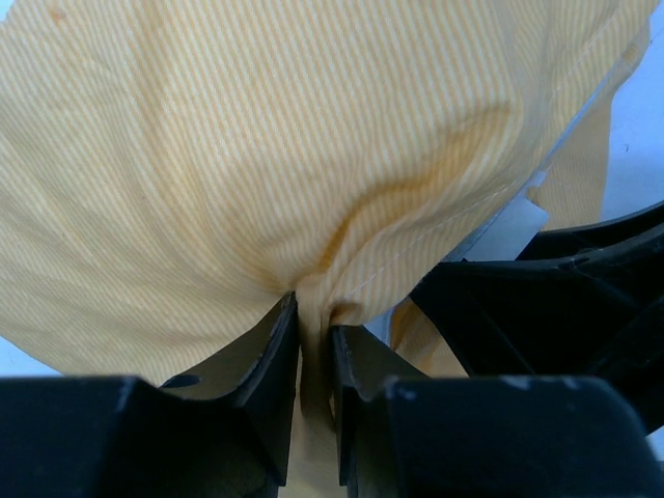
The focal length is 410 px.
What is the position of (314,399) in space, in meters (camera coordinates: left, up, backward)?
(0.005, -0.048, -0.134)

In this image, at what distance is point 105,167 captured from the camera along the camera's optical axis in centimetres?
12.8

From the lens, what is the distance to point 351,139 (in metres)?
0.113

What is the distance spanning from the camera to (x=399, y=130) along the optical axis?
0.108 metres

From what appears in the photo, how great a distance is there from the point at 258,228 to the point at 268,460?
0.236 ft

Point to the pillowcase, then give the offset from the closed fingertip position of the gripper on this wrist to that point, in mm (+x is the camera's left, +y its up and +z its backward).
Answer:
(260,156), offset (15, 45, 32)

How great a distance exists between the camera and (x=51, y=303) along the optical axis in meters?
0.172

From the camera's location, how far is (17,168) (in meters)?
0.134

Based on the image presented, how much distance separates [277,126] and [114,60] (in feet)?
0.155

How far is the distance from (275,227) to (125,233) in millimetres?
56

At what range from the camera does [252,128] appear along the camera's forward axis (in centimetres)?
11.5

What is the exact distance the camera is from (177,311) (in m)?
0.165

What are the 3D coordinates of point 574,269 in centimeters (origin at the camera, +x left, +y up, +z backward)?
(-7.8, -0.5, -12.9)

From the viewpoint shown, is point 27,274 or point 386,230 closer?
point 386,230

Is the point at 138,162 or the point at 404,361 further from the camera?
the point at 138,162

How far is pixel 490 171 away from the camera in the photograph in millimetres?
111

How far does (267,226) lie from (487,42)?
7.8cm

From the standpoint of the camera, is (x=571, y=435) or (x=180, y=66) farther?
(x=180, y=66)
